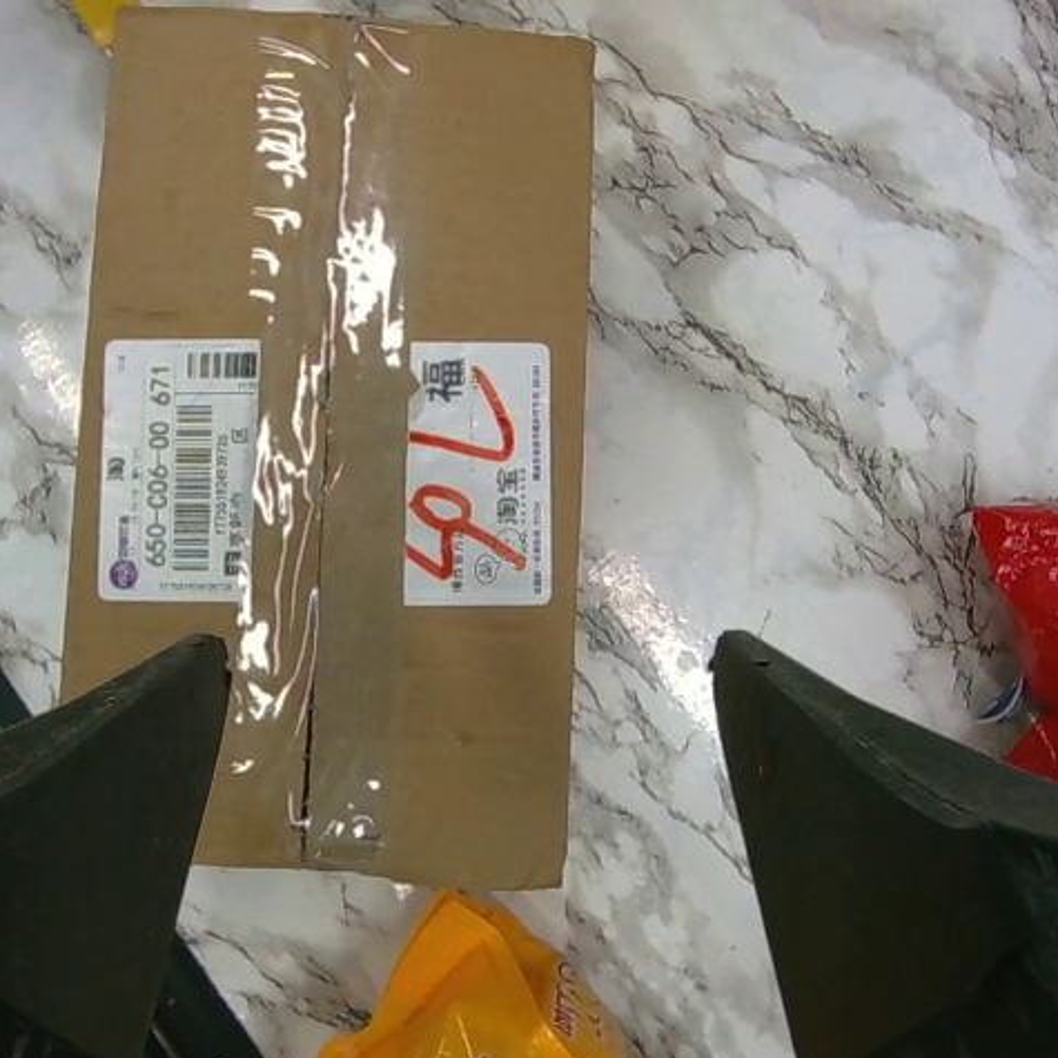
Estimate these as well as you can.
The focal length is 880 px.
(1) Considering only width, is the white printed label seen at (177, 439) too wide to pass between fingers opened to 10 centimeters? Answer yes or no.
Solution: No
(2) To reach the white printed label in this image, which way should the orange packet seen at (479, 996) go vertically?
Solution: up
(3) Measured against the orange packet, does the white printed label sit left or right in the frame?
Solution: left
